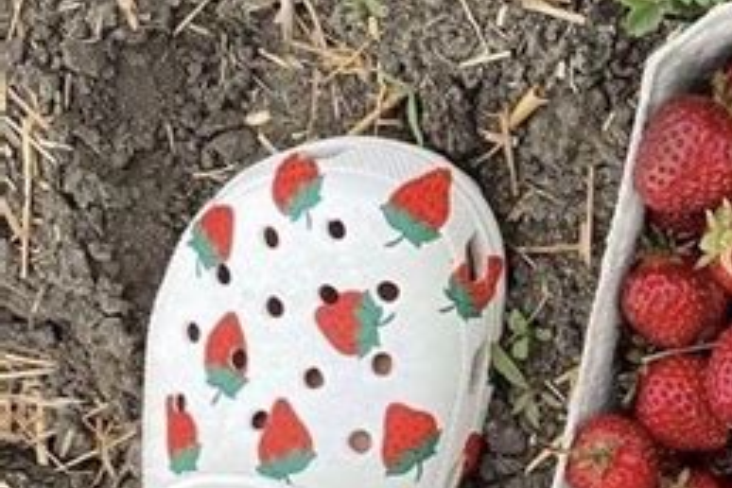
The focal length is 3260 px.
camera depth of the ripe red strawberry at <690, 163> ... 1.002 m
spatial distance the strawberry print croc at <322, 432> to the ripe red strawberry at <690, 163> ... 0.180 m
